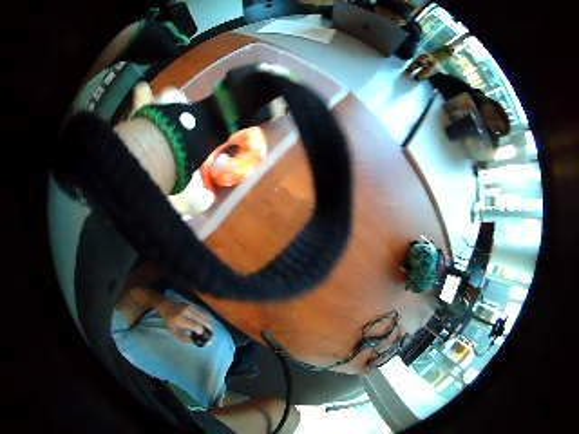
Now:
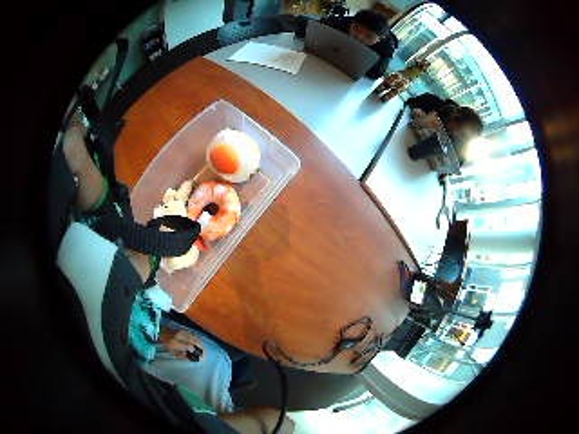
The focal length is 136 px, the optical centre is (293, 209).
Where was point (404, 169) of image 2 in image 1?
[441, 148]
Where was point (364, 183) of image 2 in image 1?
[407, 148]
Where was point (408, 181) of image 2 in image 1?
[445, 162]
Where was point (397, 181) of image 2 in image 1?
[435, 159]
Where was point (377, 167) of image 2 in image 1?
[416, 138]
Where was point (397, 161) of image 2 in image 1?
[434, 138]
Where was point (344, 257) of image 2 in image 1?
[383, 232]
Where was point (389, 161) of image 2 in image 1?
[428, 137]
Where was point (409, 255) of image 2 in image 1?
[446, 245]
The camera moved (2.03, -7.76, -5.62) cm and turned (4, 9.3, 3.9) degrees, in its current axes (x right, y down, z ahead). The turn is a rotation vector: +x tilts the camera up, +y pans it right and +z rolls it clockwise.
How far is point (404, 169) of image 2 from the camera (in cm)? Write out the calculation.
Same point in image 1: (441, 148)
Lens distortion: too large to triangulate
Estimated depth: about 46.9 cm
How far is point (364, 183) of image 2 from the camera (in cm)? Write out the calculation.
Same point in image 1: (407, 148)
Lens distortion: too large to triangulate
Estimated depth: about 40.4 cm
